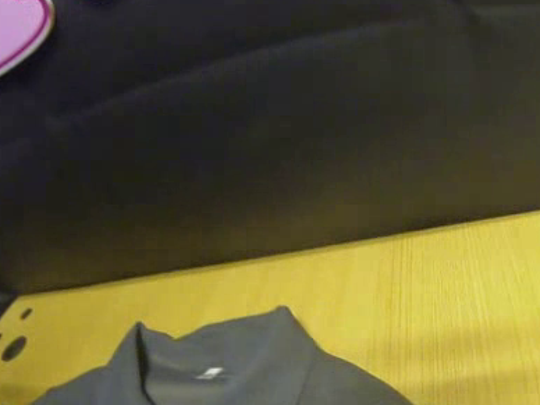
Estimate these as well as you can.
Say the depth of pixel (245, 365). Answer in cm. 34 cm.
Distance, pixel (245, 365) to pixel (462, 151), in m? 0.28 m.
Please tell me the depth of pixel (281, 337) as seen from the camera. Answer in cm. 35 cm.
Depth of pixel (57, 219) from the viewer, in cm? 47 cm.
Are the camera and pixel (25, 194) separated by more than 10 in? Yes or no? Yes.
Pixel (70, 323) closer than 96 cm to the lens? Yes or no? Yes.
